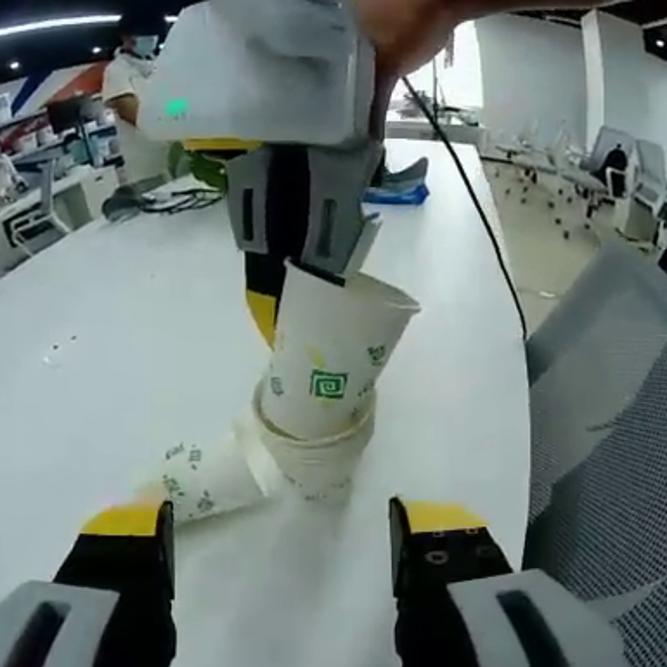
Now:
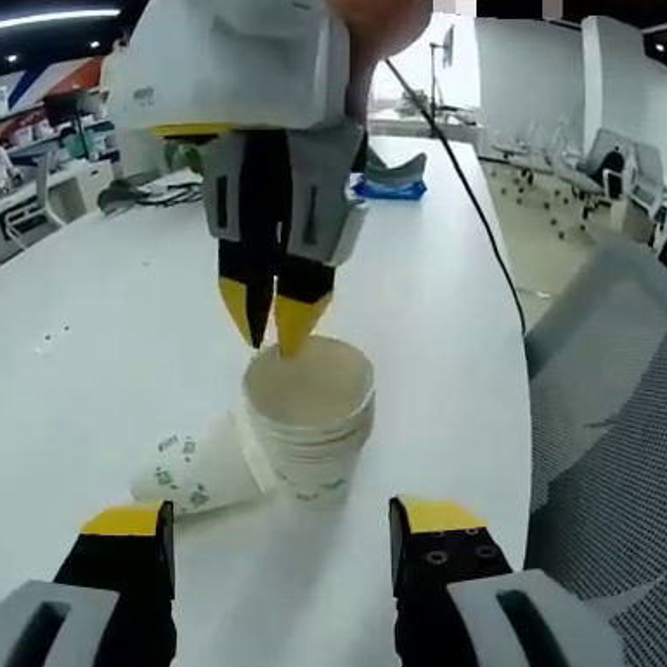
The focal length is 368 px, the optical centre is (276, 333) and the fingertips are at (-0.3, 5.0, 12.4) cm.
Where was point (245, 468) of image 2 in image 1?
[247, 474]
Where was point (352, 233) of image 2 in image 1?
[365, 245]
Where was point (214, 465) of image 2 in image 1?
[219, 472]
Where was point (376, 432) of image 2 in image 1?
[379, 433]
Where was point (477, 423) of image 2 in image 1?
[477, 427]
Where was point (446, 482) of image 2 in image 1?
[447, 484]
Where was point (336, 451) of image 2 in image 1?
[341, 452]
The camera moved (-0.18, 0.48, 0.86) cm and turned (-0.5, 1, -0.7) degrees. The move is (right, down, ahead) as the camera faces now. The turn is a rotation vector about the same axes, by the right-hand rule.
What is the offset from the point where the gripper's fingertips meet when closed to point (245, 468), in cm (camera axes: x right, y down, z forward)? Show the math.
Same point in image 1: (247, 474)
Lens distortion: small
Corrected for the turn = (247, 474) rotated by (0.5, -1, 0.7) degrees = (239, 470)
Disparity in x = 239 - 245 = -6 px, too small to triangulate
Depth ≈ 22.7 cm
Right of the camera ≈ -2.0 cm
Down from the camera ≈ 8.8 cm
Offset = (right, down, depth) - fingertips = (-2.0, 8.8, 22.7) - (-0.3, 5.0, 12.4) = (-1.7, 3.8, 10.3) cm
Would closing now pinch that exact spot? no
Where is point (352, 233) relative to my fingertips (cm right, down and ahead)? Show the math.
Same point in image 1: (365, 245)
Lens distortion: too large to triangulate
Depth ≈ 16.2 cm
Right of the camera ≈ 3.5 cm
Down from the camera ≈ -4.6 cm
Offset = (right, down, depth) - fingertips = (3.5, -4.6, 16.2) - (-0.3, 5.0, 12.4) = (3.8, -9.6, 3.8) cm
Would closing now pinch that exact spot? no
